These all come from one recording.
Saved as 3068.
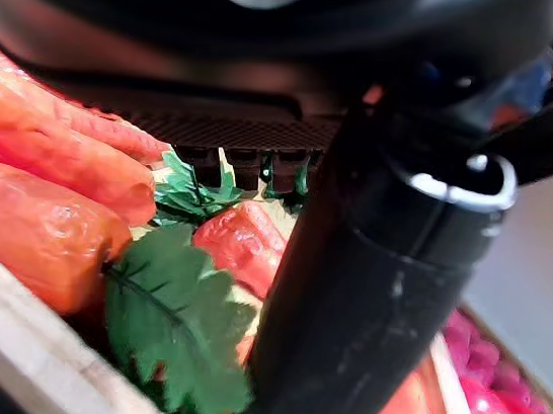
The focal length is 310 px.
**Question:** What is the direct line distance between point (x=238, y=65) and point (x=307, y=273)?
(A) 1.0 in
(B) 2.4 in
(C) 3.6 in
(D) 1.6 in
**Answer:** (D) 1.6 in

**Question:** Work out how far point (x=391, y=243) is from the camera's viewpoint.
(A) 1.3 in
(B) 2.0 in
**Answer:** (B) 2.0 in

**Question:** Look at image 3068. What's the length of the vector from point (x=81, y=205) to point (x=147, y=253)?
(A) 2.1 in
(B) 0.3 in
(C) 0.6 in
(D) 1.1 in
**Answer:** (D) 1.1 in

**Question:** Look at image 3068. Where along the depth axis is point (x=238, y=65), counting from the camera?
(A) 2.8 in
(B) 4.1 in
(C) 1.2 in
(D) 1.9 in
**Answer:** (D) 1.9 in

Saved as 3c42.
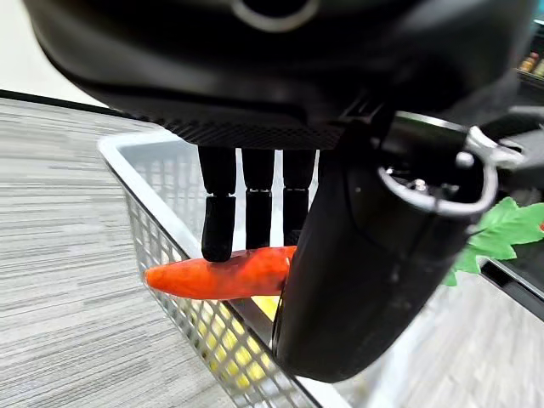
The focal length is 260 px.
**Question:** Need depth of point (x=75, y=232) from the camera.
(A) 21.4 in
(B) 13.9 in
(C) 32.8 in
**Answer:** (C) 32.8 in

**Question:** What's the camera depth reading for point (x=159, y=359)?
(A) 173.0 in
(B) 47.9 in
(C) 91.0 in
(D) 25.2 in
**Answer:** (D) 25.2 in

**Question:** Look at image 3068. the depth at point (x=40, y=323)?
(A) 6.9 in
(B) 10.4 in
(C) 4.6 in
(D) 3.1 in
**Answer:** (D) 3.1 in

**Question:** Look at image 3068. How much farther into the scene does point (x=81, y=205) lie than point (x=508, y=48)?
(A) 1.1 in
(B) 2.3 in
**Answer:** (B) 2.3 in

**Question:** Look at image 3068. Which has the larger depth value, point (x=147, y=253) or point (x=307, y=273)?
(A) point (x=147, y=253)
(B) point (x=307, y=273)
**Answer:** (A) point (x=147, y=253)

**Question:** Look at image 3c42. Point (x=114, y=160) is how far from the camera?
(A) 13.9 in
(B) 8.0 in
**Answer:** (B) 8.0 in

